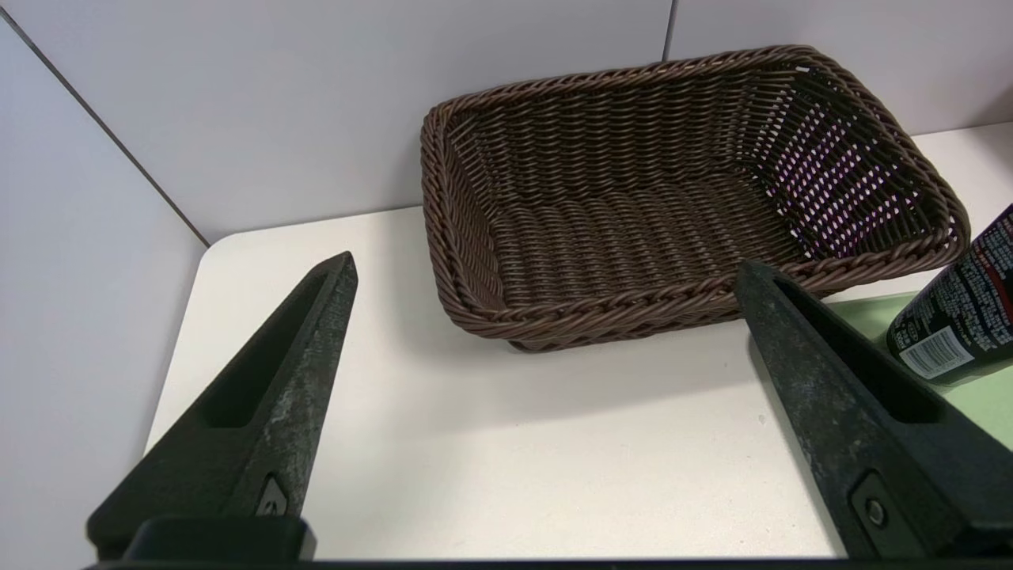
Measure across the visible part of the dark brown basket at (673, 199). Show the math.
Physical size ≈ 29.9 cm
Edge pixels: (427, 232), (926, 159)
Size in the image = √((926 - 427)² + (232 - 159)²) = 504 px
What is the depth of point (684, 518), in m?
0.29
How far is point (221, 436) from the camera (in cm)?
7.0
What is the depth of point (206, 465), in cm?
6.6
